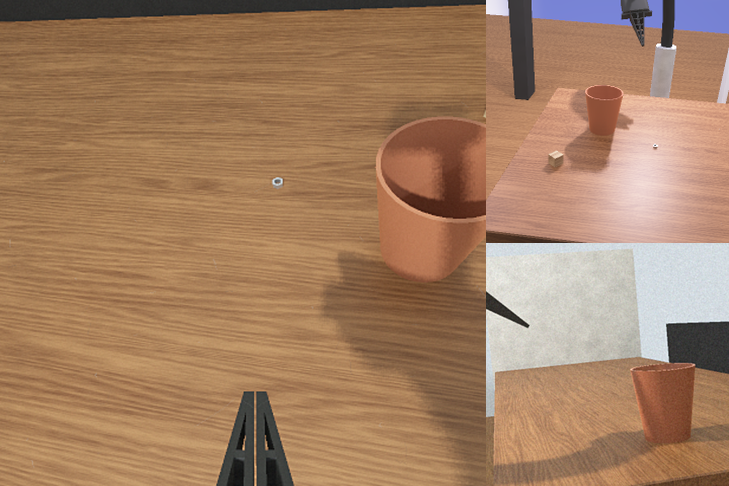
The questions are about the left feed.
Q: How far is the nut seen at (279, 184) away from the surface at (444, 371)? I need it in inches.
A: The distance is about 8.4 inches.
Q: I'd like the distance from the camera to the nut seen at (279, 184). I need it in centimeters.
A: The nut seen at (279, 184) sits about 39.5 centimeters away.
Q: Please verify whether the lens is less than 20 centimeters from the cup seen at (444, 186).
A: No
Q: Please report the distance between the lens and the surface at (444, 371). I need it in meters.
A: About 0.282 meters from the camera.
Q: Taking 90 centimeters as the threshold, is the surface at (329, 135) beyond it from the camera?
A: No
